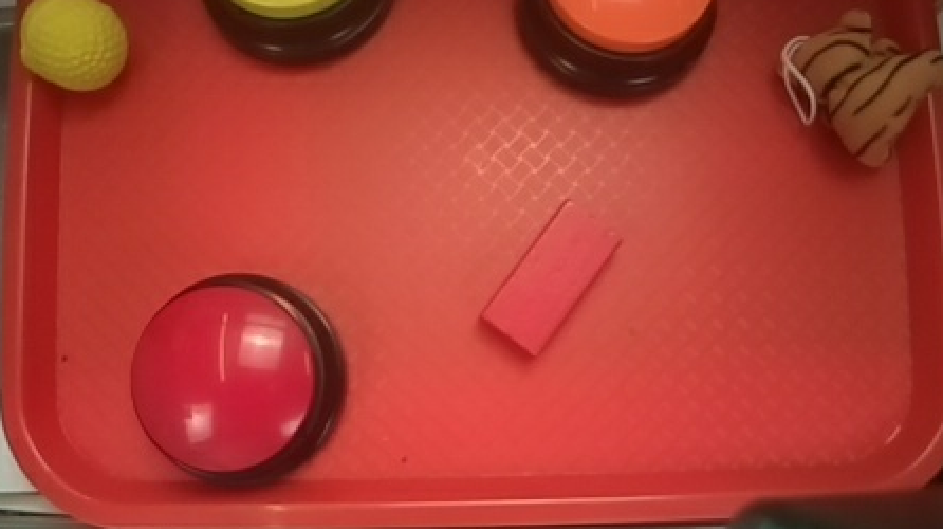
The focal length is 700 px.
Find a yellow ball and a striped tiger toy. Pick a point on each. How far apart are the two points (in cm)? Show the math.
Yellow ball: pixel (72, 37), depth ~ 27.0 cm
Striped tiger toy: pixel (859, 85), depth ~ 27.1 cm
Offset in the image plane ~ 31.7 cm
Depth offset = 27.1 - 27.0 = 0.1 cm
Total distance = sqrt(offset in the image plane**2 + depth offset**2) = sqrt(31.7**2 + 0.1**2) = 31.7 cm
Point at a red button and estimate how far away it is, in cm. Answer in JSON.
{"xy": [237, 379], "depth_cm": 26.1}
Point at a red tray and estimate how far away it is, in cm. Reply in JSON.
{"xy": [449, 462], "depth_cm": 29.2}
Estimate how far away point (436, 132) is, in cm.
30.0
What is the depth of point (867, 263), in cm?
29.7
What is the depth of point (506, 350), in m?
0.294
